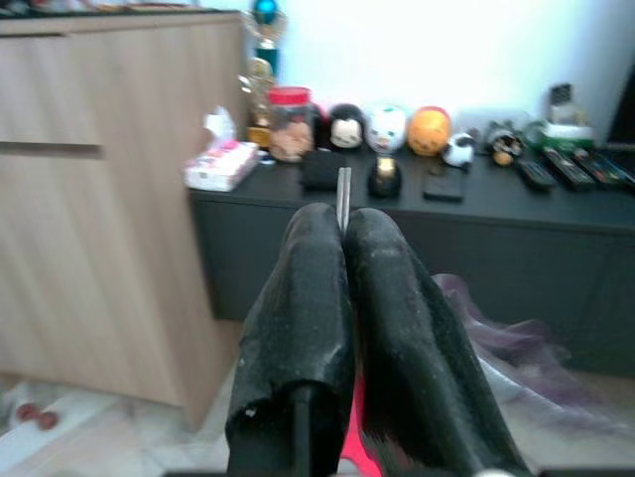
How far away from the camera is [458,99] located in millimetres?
1025

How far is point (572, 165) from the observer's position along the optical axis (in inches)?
34.20

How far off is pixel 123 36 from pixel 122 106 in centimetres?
11.0

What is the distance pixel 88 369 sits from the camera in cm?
94.5

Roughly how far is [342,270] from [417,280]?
0.01m

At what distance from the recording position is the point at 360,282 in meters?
0.07

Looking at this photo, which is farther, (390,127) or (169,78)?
(390,127)

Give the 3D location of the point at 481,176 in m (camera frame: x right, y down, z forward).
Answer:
(0.368, -0.108, 0.872)

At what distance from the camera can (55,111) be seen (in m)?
0.60

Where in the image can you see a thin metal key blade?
(343,197)

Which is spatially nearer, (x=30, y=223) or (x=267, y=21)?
(x=30, y=223)

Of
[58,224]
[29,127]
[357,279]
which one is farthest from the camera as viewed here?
[58,224]

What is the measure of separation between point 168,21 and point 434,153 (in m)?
0.65

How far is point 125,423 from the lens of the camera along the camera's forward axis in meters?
0.99

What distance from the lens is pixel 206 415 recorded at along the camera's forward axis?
3.298 feet

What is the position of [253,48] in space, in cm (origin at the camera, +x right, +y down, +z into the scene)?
(-16.1, -47.3, 106.9)

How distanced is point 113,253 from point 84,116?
256 mm

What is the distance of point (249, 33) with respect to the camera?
1.05 m

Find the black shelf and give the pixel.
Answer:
[516, 205]
